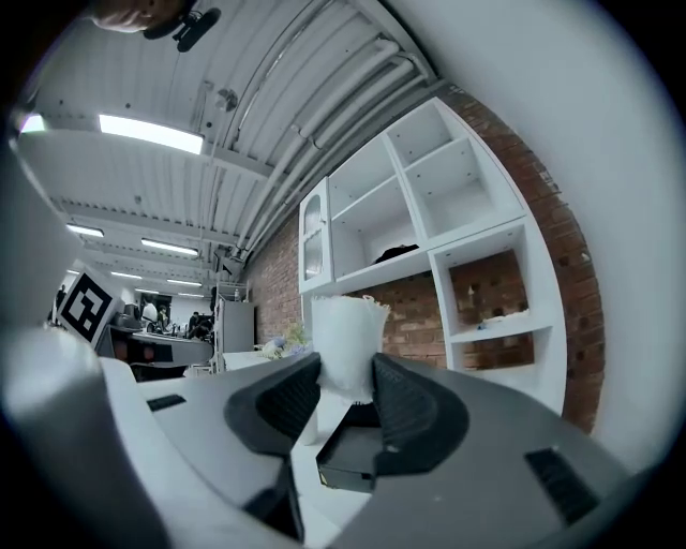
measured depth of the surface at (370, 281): 733 mm
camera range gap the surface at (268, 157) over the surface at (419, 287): 762 mm
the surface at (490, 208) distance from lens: 476 mm
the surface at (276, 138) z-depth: 1297 mm
